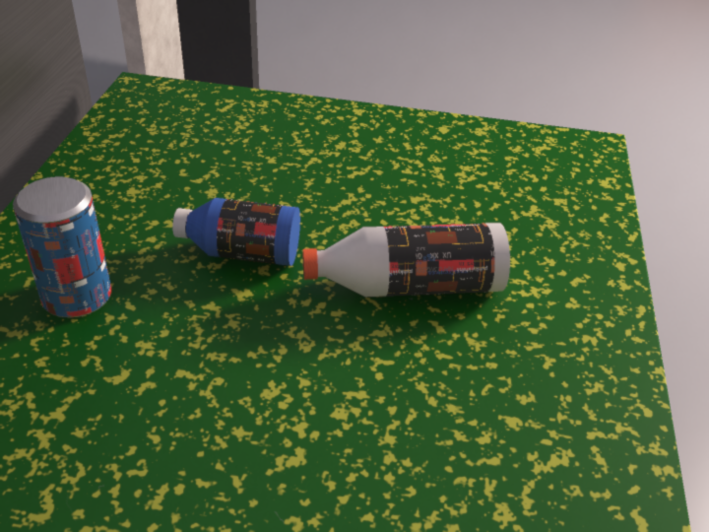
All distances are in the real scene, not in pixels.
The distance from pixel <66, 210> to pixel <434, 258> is 0.336 meters.
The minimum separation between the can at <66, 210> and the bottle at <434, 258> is 0.189 meters.
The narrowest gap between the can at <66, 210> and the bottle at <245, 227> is 0.077 meters.
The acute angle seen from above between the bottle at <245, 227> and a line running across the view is 8°.
